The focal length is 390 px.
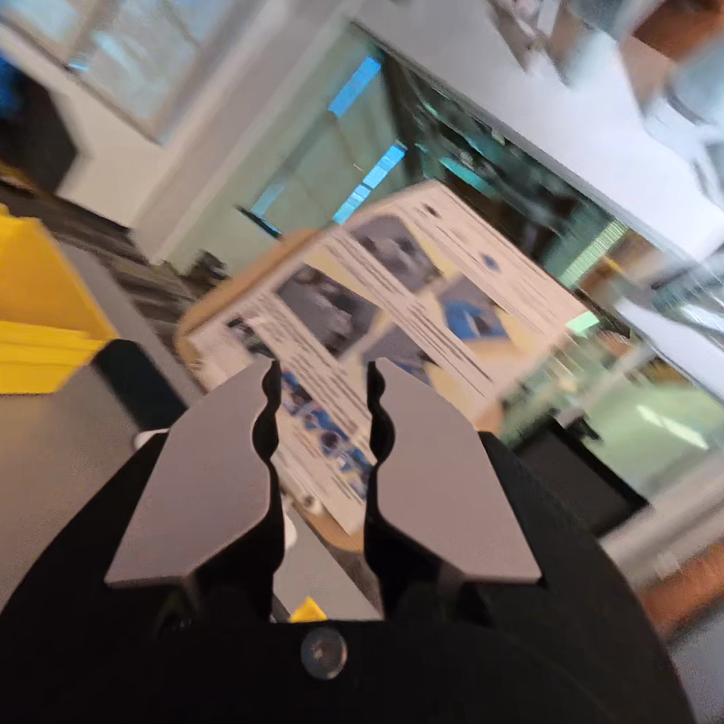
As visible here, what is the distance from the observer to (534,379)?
492.6 cm

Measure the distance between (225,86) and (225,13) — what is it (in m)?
0.419

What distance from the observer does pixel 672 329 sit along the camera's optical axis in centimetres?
351.0

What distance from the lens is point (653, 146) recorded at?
2487 mm

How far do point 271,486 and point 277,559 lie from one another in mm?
14

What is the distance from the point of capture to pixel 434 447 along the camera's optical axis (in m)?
0.090

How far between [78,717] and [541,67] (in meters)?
3.450

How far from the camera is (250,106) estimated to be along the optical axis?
3.055 m

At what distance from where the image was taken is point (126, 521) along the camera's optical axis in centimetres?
6.7

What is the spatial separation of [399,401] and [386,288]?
0.370 m

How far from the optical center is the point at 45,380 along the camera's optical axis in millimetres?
379

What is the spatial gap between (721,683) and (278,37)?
157.05 inches

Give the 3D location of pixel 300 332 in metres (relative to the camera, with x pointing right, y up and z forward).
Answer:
(-0.073, 0.032, 0.441)

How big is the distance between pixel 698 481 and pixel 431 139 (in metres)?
4.117

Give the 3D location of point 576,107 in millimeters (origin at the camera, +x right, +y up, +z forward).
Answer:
(1305, 1552, 2608)

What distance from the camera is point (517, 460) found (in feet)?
0.288

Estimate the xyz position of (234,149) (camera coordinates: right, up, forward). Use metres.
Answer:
(-1.023, 1.664, 3.074)

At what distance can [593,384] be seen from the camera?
3.946 m
